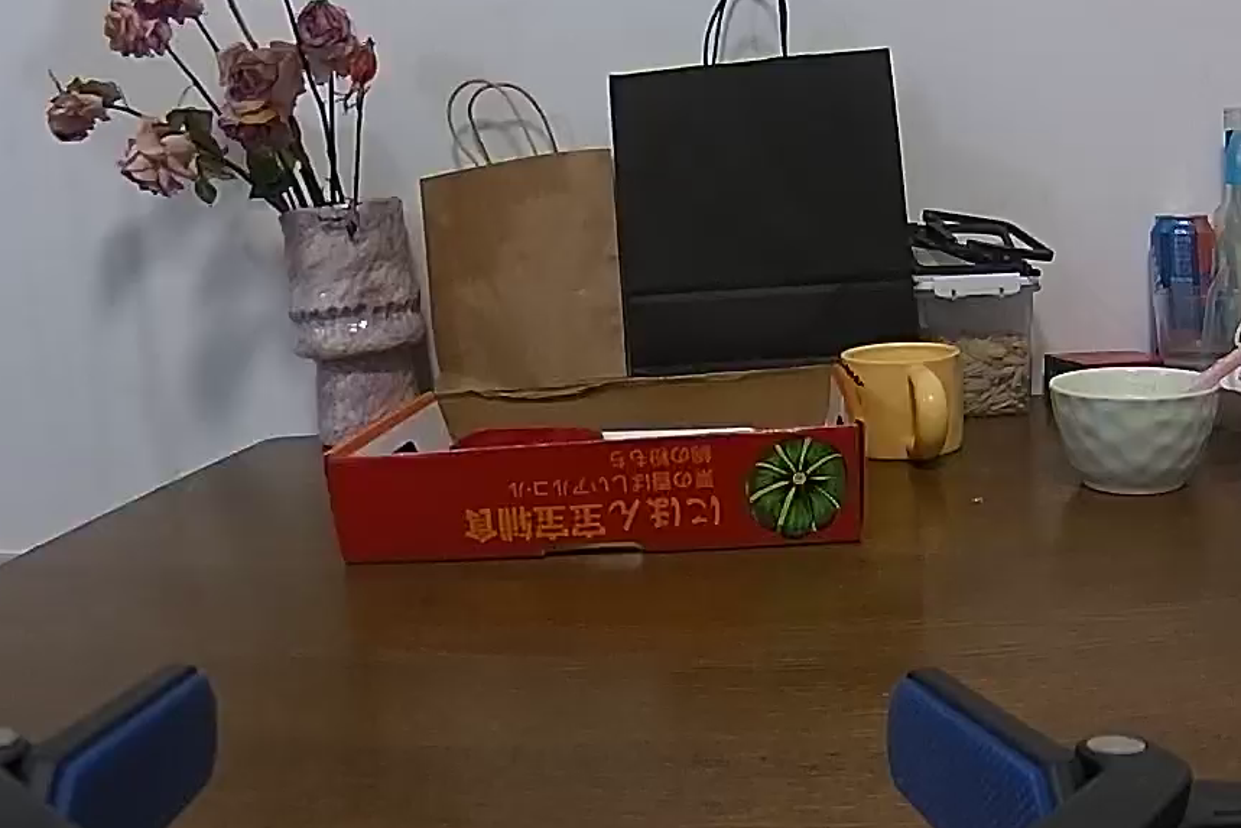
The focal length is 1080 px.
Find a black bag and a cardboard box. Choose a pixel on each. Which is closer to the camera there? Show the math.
Black bag: pixel (757, 174), depth ≈ 90.6 cm
Cardboard box: pixel (701, 461), depth ≈ 62.1 cm
Comparison: 62.1 < 90.6
Closer to the camera: cardboard box
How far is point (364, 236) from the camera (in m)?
1.013
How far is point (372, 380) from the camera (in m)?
1.051
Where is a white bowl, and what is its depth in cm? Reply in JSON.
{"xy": [1134, 428], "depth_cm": 60.5}
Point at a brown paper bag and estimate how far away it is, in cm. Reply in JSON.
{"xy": [517, 233], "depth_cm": 102.5}
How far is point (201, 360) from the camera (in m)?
1.221
